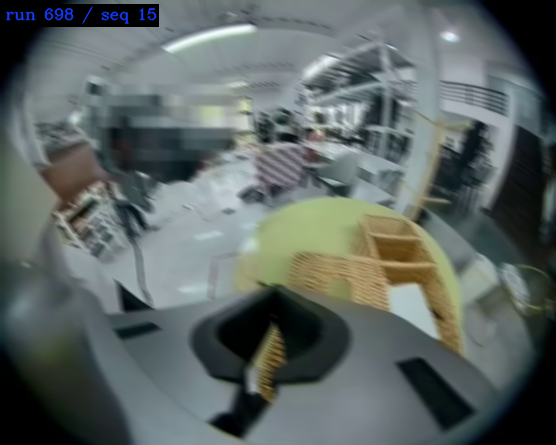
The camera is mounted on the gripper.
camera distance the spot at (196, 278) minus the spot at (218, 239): -388 millimetres
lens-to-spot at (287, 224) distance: 397 millimetres
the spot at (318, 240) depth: 338 millimetres
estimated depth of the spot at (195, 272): 1142 millimetres
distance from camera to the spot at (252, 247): 337 millimetres
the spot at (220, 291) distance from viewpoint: 1001 millimetres
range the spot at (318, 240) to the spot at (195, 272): 1310 millimetres
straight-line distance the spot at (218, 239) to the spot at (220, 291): 649 millimetres
